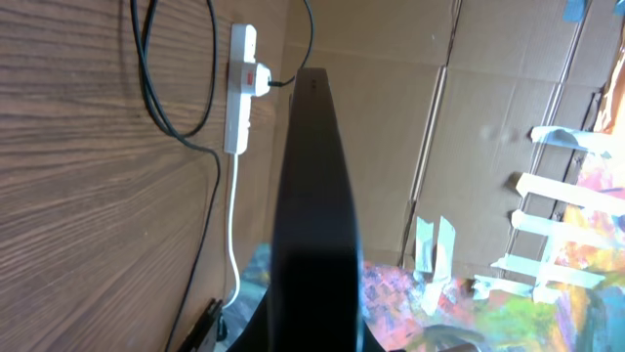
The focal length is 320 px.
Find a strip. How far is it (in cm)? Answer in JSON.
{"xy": [513, 263], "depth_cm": 94.9}
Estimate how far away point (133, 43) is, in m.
0.273
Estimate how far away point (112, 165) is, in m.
0.272
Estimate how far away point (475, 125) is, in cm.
88.1
